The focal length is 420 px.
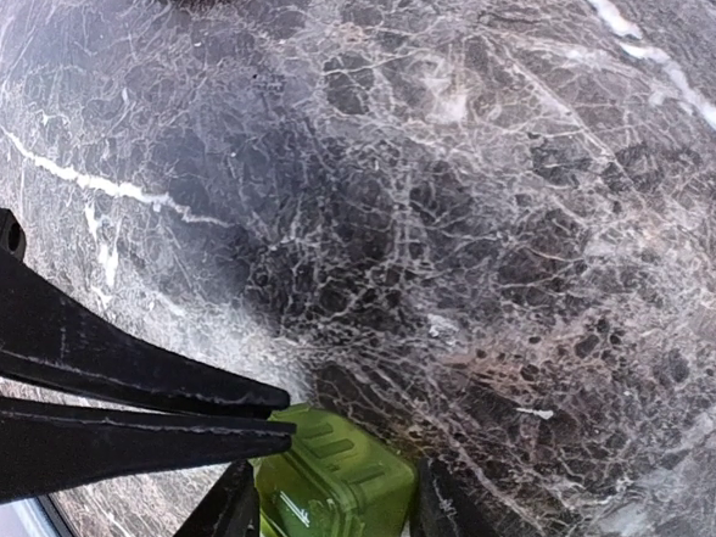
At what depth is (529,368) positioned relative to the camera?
0.086 m

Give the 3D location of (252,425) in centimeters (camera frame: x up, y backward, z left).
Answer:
(-2.7, -6.8, 1.8)

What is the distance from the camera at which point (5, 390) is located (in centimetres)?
22.9

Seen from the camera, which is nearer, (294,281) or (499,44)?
(499,44)

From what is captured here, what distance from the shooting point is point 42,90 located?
0.630 ft

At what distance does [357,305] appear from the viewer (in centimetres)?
10.4

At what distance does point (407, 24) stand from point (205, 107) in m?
0.072

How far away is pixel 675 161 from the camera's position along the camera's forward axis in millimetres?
71

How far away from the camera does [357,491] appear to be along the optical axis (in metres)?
0.072

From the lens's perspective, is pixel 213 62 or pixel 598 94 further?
pixel 213 62

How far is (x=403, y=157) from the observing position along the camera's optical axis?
0.320 ft

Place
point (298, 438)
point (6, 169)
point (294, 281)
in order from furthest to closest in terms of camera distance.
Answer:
point (6, 169), point (294, 281), point (298, 438)

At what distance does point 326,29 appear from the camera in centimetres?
10.6

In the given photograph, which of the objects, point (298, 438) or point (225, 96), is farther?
point (225, 96)

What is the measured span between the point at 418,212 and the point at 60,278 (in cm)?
18.2

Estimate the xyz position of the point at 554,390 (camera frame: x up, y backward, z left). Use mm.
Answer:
(-27, -84, -44)

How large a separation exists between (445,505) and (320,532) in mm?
25

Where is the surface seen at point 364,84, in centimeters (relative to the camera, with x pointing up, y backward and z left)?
(4.8, -10.1, -0.2)

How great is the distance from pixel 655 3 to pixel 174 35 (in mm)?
160

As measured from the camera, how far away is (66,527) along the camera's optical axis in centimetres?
20.0

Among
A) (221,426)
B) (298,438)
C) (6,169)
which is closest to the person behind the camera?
(221,426)

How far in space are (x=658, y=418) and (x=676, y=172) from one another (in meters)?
0.054

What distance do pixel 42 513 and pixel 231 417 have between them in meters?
0.314
